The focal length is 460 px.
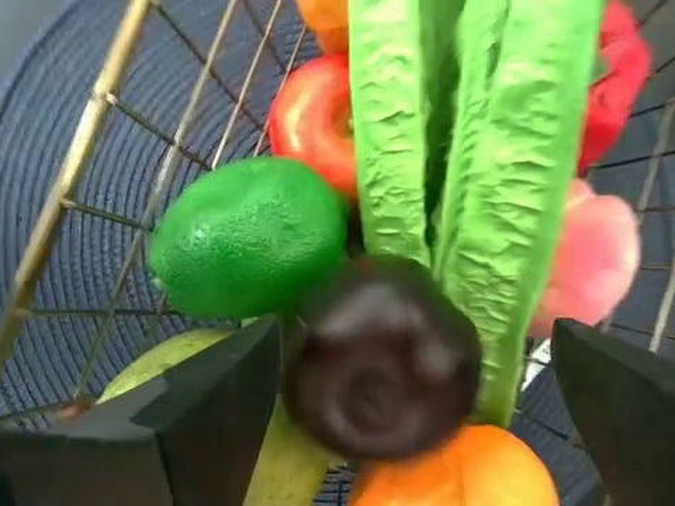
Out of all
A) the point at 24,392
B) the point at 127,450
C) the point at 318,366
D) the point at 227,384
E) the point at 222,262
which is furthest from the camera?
the point at 24,392

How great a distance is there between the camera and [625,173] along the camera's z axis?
0.24 metres

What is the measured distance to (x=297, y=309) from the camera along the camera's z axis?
12.7 cm

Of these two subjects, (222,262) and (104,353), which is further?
(104,353)

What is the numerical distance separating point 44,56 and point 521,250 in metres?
0.25

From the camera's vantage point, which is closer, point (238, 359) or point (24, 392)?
point (238, 359)

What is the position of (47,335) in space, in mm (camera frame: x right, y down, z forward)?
(-142, 41, 236)

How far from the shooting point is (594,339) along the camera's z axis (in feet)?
0.28

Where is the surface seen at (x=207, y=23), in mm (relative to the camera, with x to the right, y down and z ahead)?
(-68, -121, 247)

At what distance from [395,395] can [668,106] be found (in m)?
0.25

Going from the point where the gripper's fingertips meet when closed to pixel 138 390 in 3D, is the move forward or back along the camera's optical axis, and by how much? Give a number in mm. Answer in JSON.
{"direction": "back", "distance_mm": 37}

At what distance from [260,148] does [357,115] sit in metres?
0.10

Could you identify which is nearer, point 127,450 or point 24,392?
point 127,450

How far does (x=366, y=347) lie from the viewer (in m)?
0.11

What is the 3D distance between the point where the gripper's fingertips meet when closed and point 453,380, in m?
0.02

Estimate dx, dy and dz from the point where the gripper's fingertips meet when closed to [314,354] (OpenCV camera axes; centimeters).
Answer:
(-2.5, 0.5, 0.6)

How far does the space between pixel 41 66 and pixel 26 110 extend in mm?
24

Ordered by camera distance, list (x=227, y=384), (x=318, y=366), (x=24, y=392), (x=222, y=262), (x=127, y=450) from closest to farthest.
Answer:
(x=127, y=450), (x=227, y=384), (x=318, y=366), (x=222, y=262), (x=24, y=392)

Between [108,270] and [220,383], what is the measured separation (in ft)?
0.62

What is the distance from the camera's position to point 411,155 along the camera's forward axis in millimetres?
139

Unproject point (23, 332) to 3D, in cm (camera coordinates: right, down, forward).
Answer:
(-15.3, 3.9, 23.6)

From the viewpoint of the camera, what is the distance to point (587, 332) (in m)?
0.09

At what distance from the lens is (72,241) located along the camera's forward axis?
0.786 ft

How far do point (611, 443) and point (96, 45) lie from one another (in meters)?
0.28

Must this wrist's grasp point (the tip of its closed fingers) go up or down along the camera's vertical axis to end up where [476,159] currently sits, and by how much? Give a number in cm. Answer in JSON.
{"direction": "up", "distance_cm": 4.7}

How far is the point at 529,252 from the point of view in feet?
0.44

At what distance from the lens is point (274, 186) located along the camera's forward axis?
142 millimetres
